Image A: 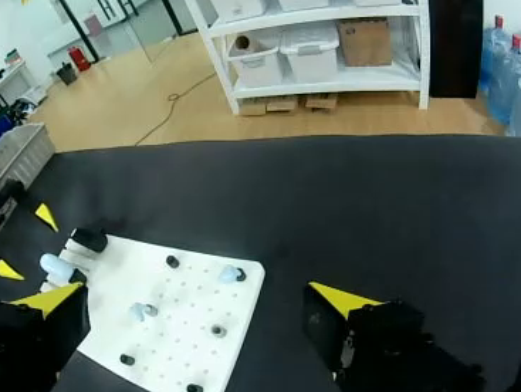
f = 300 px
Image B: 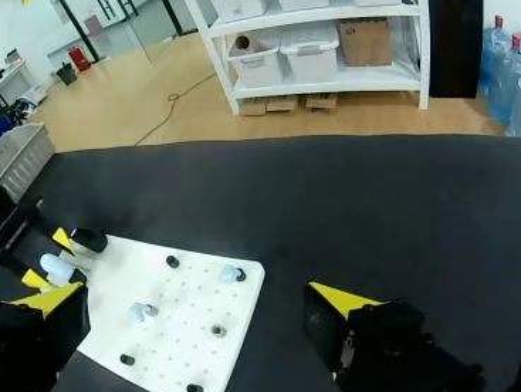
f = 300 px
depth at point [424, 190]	30.9 cm.
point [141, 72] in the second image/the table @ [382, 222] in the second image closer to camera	The table @ [382, 222] in the second image.
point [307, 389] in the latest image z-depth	21.5 cm.
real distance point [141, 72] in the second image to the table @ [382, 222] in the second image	312.0 cm.
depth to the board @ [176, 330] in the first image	26.8 cm.
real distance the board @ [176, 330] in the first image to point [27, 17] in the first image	521.6 cm.
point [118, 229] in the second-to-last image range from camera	38.4 cm.
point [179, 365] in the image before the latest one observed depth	24.3 cm.
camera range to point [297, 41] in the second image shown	141.6 cm.
